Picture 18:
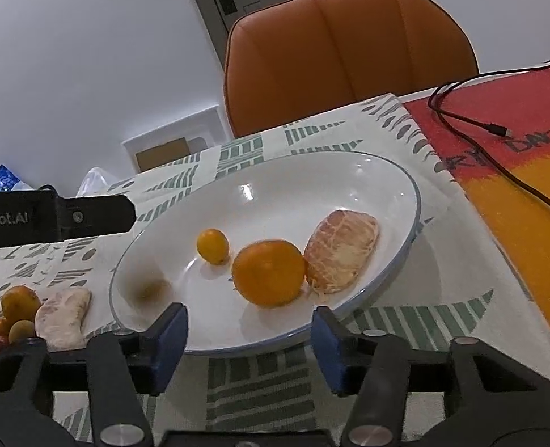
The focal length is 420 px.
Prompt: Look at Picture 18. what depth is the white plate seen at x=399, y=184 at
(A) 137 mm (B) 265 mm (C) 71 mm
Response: B

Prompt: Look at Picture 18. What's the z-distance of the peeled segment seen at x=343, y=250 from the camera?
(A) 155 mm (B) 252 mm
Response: B

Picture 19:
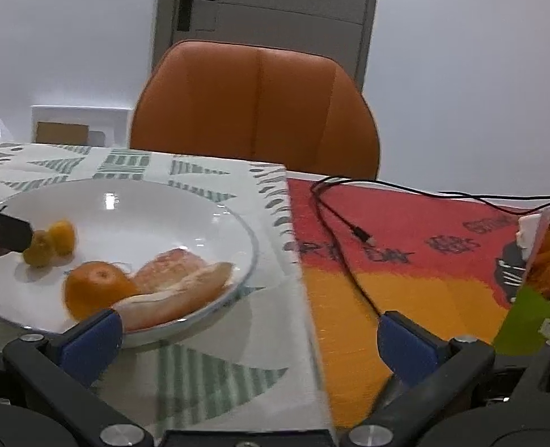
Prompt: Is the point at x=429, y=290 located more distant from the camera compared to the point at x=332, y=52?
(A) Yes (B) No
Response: B

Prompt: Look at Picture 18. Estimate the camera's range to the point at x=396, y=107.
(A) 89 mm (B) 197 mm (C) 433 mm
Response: C

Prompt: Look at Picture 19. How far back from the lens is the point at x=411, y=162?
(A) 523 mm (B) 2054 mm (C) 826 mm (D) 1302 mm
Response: D

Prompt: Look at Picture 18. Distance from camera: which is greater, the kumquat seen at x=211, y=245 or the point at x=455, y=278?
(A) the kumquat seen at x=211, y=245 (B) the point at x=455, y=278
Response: A

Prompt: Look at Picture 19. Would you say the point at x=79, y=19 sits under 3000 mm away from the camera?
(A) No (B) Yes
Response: B

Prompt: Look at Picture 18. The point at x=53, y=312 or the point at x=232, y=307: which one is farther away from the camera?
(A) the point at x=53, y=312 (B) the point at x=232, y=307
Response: A

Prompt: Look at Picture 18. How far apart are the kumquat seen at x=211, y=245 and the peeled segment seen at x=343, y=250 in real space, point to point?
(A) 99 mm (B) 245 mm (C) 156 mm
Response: A

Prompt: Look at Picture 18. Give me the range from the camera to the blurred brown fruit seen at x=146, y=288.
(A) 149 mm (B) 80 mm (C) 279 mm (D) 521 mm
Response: C

